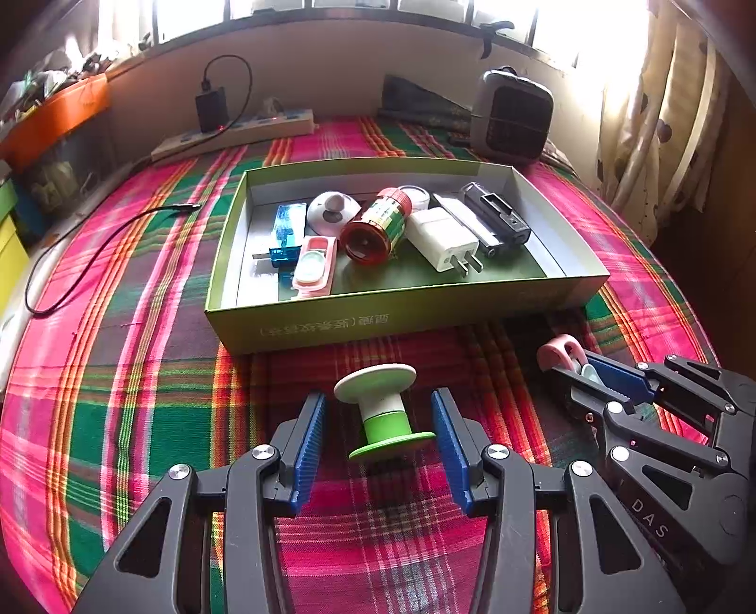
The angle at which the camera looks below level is 51 deg.
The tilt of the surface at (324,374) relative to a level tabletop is 0 deg.
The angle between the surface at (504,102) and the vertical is 6 deg.
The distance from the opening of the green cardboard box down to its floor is 35 mm.
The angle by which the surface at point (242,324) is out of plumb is 2 deg.
